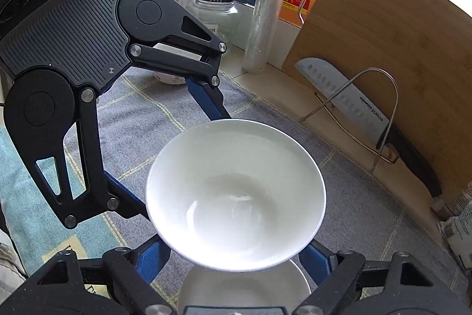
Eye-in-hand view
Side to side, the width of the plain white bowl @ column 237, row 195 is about four inches.
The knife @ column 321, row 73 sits fourteen inches from the camera.
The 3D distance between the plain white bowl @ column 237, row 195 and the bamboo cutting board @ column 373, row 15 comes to thirteen inches.
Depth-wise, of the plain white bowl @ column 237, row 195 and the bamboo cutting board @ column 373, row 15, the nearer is the plain white bowl.
